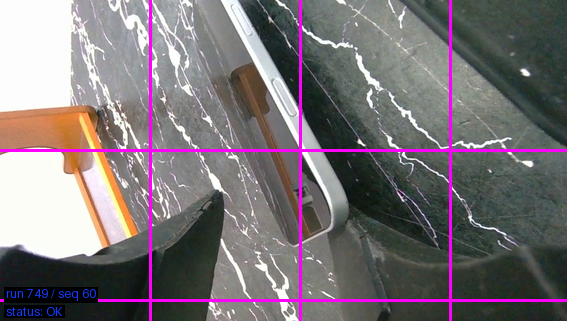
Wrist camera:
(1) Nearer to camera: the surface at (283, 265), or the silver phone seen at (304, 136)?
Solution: The silver phone seen at (304, 136)
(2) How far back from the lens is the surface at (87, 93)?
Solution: 0.434 m
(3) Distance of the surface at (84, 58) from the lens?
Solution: 0.405 m
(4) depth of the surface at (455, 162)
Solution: 0.106 m
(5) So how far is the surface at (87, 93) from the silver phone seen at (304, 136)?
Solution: 0.456 m
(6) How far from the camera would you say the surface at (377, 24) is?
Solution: 0.114 m
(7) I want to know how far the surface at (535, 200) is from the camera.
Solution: 0.092 m
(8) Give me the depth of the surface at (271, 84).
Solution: 0.111 m
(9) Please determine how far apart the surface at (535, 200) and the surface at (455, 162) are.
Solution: 0.025 m
